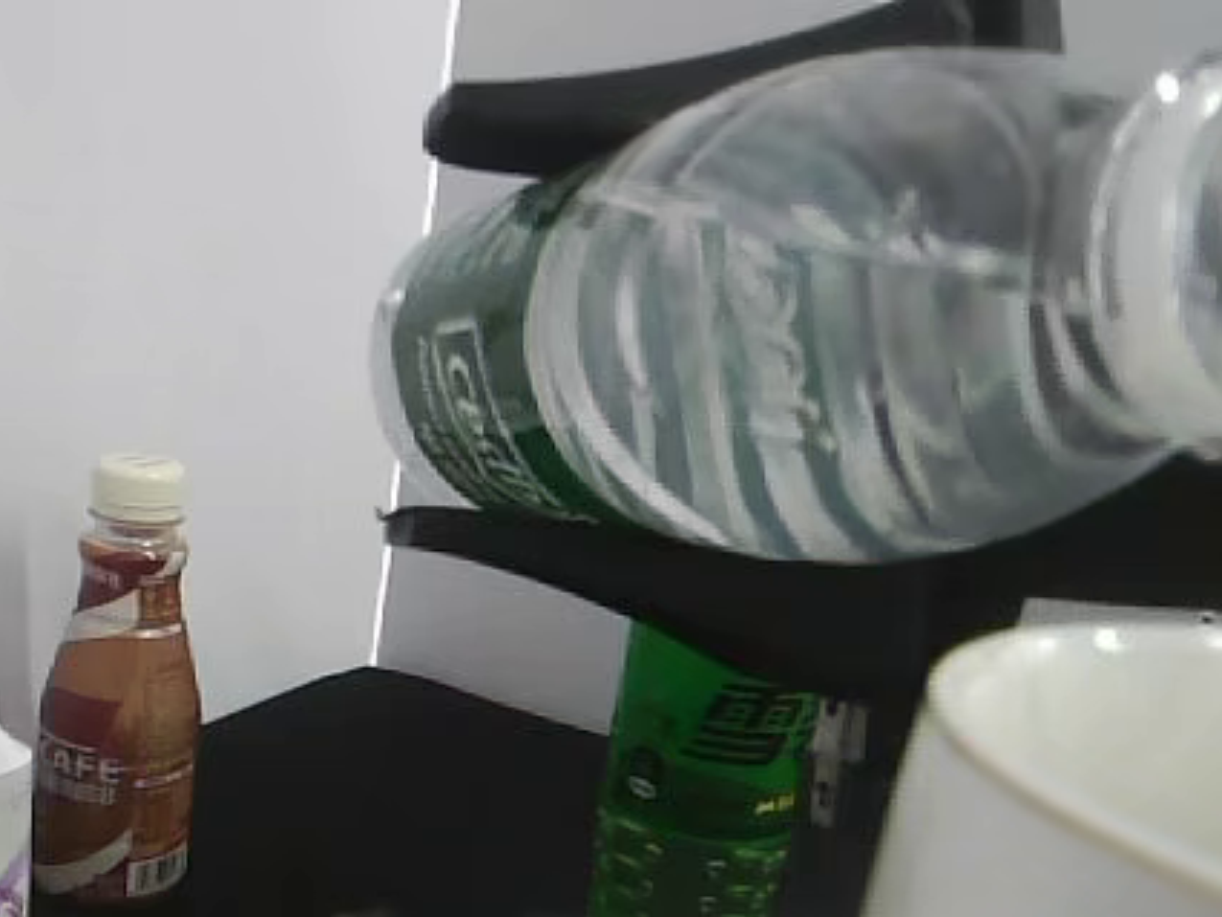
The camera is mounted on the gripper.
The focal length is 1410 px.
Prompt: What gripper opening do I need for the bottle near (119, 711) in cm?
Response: ~5.4 centimetres

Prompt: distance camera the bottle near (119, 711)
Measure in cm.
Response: ~50.6 centimetres

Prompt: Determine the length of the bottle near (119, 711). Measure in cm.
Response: ~16.3 centimetres

